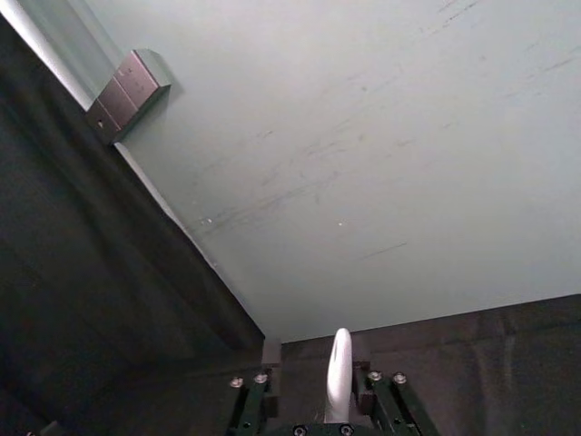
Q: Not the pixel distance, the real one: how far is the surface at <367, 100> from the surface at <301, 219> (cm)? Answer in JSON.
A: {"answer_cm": 29.2}
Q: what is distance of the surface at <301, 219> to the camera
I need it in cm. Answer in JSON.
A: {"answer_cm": 79.4}
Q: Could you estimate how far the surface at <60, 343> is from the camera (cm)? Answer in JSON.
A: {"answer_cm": 81.4}
